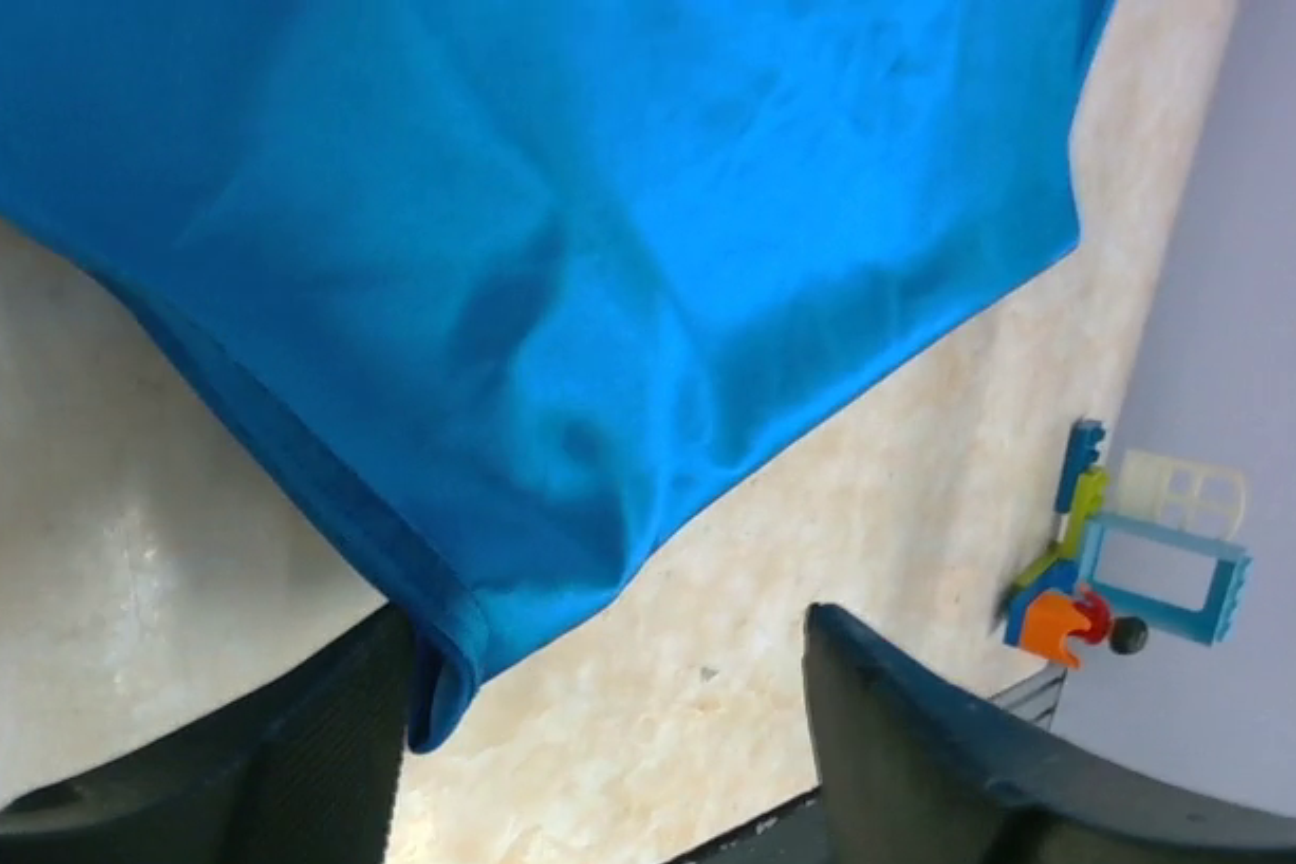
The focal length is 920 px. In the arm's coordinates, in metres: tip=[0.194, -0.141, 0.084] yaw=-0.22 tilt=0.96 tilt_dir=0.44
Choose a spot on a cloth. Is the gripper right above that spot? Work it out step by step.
Cloth: at (523, 243)
Spot straight below the gripper: (404, 541)
Gap right in the image ≈ 0.047 m
Gap up in the image ≈ 0.055 m
Image right, in the arm's axes = (cos(yaw), sin(yaw)) = (cos(-0.22), sin(-0.22)) = (0.976, -0.218)
Image up, in the arm's axes = (-sin(yaw), cos(yaw)) = (0.218, 0.976)
Move = gap right × image right + gap up × image up = 0.047 × (0.976, -0.218) + 0.055 × (0.218, 0.976) = (0.058, 0.043) m
New position = tip + move = (0.194, -0.141) + (0.058, 0.043) = (0.252, -0.098) m
Distance to move = √(0.058² + 0.043²) = 0.072 m
Lined up (within 0.02 m)? 0.072 ≥ 0.02, so no
